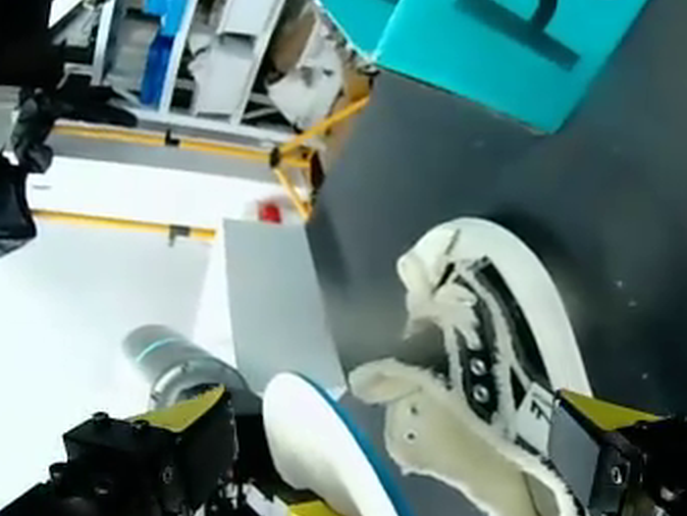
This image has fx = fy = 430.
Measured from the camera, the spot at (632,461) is 2.3 inches away.
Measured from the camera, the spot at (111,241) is 76.0 inches away.
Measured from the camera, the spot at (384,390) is 9.8 inches away.
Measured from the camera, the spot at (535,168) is 11.6 inches away.
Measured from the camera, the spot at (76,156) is 74.3 inches away.
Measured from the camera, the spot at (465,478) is 9.7 inches away.
